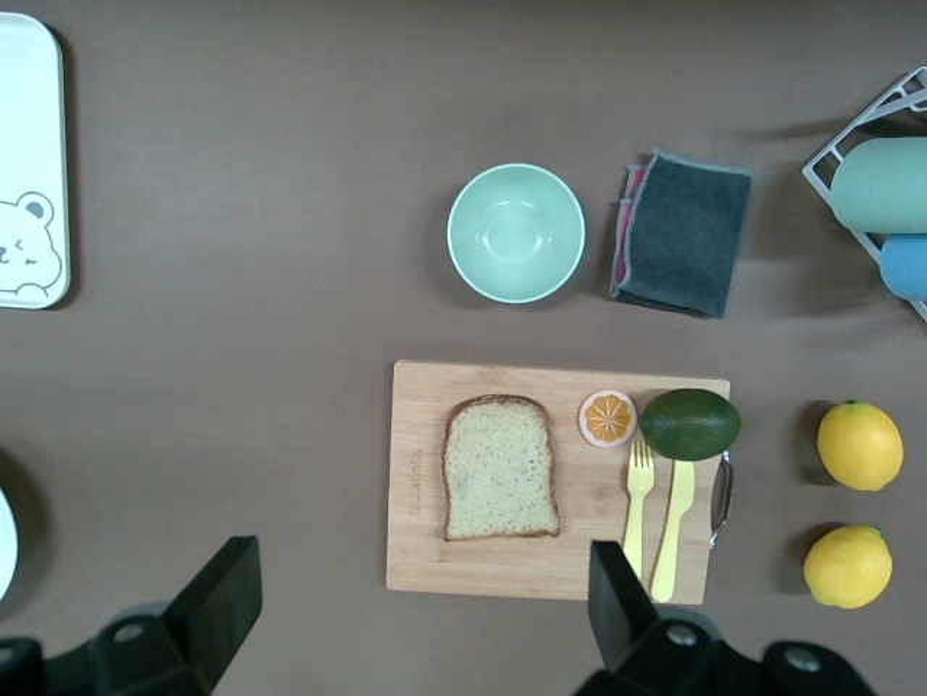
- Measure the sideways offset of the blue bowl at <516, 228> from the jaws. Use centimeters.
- 6.1 centimeters to the right
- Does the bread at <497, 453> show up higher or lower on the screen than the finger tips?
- Higher
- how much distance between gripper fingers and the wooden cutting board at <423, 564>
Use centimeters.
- 44.0 centimeters
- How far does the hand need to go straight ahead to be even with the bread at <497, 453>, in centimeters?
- 38.2 centimeters
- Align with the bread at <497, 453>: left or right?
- Right
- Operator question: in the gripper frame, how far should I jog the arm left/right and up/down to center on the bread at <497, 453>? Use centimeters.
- 4.4 centimeters to the right and 8.6 centimeters down
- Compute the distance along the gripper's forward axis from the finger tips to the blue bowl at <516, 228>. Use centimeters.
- 38.1 centimeters
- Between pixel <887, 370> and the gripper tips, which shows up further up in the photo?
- Pixel <887, 370>
